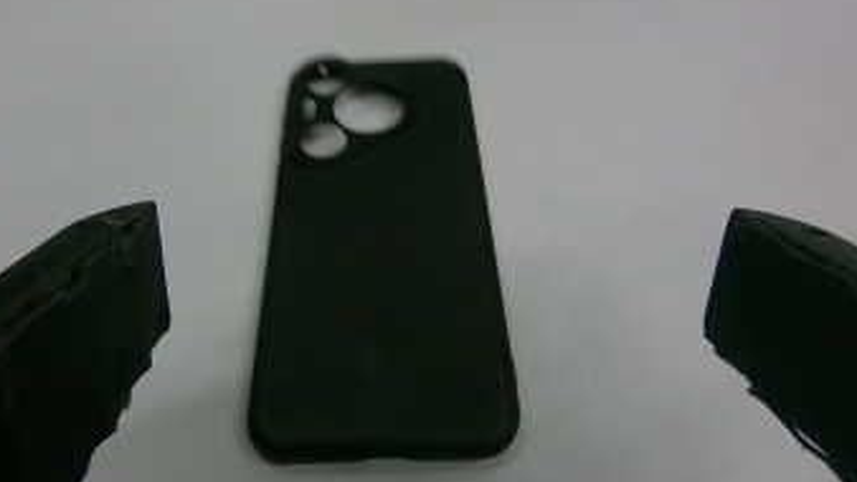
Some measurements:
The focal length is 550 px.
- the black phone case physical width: 7.6 centimeters
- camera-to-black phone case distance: 17.8 centimeters
